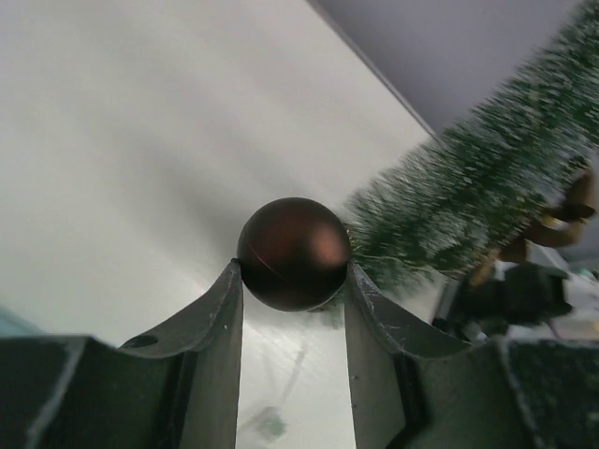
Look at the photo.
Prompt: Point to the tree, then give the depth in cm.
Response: x=477, y=196, 26.8cm

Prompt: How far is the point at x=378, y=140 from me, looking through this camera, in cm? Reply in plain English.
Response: Depth: 62.8cm.

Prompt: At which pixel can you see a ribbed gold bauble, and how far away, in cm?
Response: I don't see a ribbed gold bauble.

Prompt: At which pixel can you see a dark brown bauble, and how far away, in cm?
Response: x=292, y=253, 13.4cm

